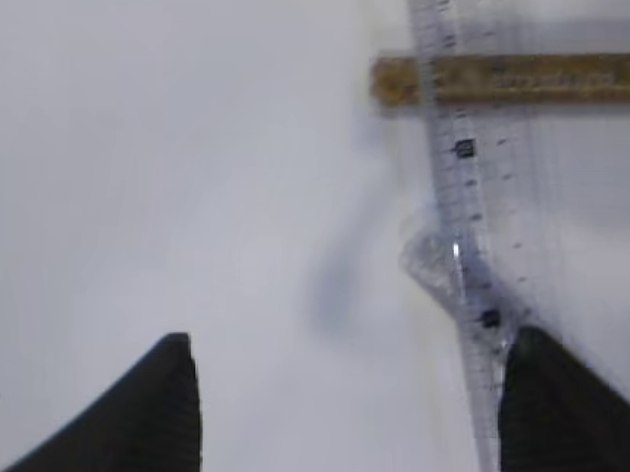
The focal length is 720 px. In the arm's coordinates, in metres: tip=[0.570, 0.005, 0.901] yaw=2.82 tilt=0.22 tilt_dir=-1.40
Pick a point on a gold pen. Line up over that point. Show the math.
Gold pen: pixel (571, 80)
Going straight down, the gripper lands at: (377, 203)
Gap right in the picture: about 0.054 m
Gap up in the picture: about 0.039 m
Picture right, in the arm's axes = (cos(yaw), sin(yaw)) = (cos(2.82), sin(2.82)) = (-0.949, 0.316)
Picture up, in the arm's axes = (-sin(yaw), cos(yaw)) = (-0.316, -0.949)
Move = gap right * picture right + gap up * picture up = 0.054 * (-0.949, 0.316) + 0.039 * (-0.316, -0.949) = (-0.064, -0.020) m
Target = tip + move = (0.570, 0.005) + (-0.064, -0.020) = (0.506, -0.015) m
Distance to move = sqrt((-0.064)^2 + (-0.020)^2) = 0.067 m
Lined up already (within 0.02 m)? 0.067 >= 0.02, so no
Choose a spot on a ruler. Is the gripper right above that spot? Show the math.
Ruler: pixel (469, 168)
Going straight down, the gripper lands at: (377, 203)
Gap right in the picture: about 0.027 m
Gap up in the picture: about 0.013 m
Picture right, in the arm's axes = (cos(yaw), sin(yaw)) = (cos(2.82), sin(2.82)) = (-0.949, 0.316)
Picture up, in the arm's axes = (-sin(yaw), cos(yaw)) = (-0.316, -0.949)
Move = gap right * picture right + gap up * picture up = 0.027 * (-0.949, 0.316) + 0.013 * (-0.316, -0.949) = (-0.030, -0.004) m
Target = tip + move = (0.570, 0.005) + (-0.030, -0.004) = (0.540, 0.001) m
Distance to move = sqrt((-0.030)^2 + (-0.004)^2) = 0.030 m
Lined up (within 0.02 m)? 0.030 >= 0.02, so no
